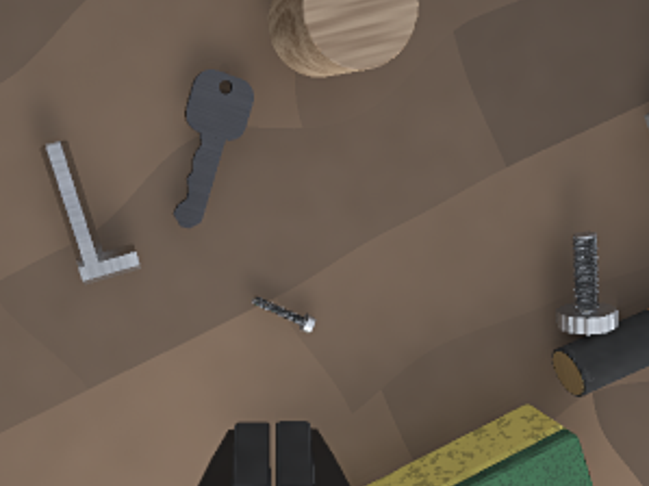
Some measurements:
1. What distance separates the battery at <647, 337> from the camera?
26.3cm
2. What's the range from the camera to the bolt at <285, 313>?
23.6cm
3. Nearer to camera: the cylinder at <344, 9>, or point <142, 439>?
The cylinder at <344, 9>
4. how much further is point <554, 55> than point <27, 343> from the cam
3.6cm
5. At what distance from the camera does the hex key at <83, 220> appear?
21.0cm
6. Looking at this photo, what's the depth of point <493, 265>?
26.0cm
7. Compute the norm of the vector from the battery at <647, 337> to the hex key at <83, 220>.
19.1cm
